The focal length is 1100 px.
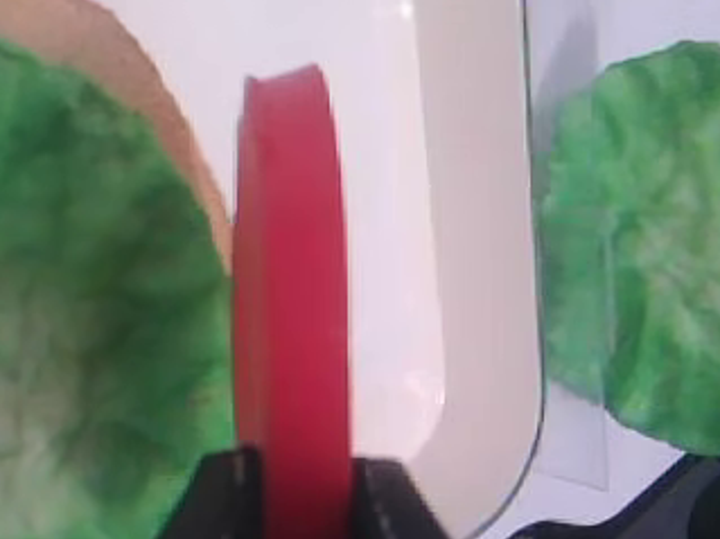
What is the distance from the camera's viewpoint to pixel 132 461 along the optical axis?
0.632 ft

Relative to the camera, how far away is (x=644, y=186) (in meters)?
0.308

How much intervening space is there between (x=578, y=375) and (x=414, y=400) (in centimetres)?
4.6

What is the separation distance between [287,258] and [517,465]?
195mm

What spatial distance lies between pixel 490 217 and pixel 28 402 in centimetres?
13.5

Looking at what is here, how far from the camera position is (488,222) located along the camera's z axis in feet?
0.900

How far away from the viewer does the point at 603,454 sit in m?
0.308

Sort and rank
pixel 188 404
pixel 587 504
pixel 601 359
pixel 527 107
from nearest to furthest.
pixel 188 404, pixel 527 107, pixel 601 359, pixel 587 504

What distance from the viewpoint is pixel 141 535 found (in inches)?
7.76

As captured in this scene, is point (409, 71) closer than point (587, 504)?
Yes

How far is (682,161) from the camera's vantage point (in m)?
0.300

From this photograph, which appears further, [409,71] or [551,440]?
[551,440]

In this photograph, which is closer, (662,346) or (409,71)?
(409,71)

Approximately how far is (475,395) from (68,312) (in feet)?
0.458

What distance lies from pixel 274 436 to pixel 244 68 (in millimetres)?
134

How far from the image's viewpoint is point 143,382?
0.192 meters

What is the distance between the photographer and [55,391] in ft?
0.585

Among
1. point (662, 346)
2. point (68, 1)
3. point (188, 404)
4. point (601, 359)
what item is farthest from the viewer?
point (662, 346)

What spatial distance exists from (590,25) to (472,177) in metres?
0.071

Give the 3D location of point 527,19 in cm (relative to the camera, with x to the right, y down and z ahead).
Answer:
(3.8, -5.7, 25.5)

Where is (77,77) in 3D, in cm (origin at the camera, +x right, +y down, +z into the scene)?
(-4.4, -3.0, 17.1)

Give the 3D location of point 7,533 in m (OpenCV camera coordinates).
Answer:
(-0.056, 0.042, 0.176)

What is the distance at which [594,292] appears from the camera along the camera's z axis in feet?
0.962
